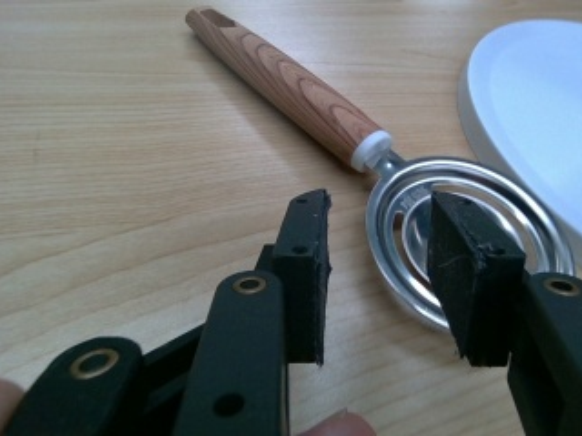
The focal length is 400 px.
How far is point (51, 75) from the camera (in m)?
0.16
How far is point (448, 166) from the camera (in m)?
0.15
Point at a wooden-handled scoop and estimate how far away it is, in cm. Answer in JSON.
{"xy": [299, 93], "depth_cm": 15.6}
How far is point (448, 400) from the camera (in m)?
0.11
